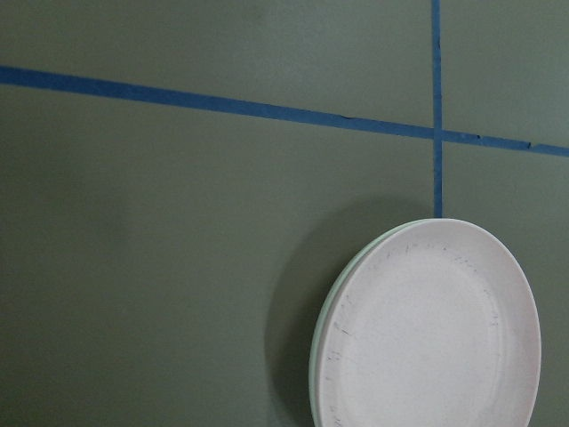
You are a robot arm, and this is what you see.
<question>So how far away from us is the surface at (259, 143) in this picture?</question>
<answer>29.4 cm</answer>
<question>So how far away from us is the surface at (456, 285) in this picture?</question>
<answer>34.7 cm</answer>
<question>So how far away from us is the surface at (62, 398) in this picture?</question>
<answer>23.9 cm</answer>
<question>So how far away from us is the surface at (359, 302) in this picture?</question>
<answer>30.6 cm</answer>
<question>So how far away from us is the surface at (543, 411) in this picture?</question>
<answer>41.2 cm</answer>
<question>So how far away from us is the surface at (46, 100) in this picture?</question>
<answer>24.1 cm</answer>
